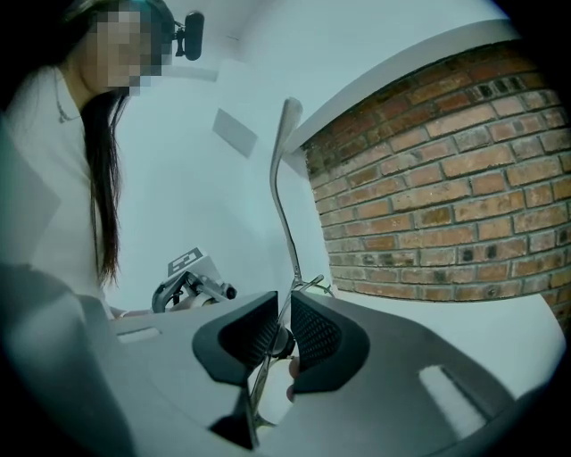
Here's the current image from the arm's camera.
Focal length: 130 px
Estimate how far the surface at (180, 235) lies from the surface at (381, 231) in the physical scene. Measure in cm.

approximately 71.6 centimetres

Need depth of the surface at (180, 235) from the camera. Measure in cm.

approximately 42.7 centimetres

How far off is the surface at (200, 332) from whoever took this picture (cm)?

approximately 4.6 centimetres

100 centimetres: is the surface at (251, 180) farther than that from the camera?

no

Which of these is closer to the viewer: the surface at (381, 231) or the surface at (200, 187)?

the surface at (381, 231)

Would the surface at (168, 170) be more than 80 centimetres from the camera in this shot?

no

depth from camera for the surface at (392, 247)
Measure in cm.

approximately 37.4 centimetres

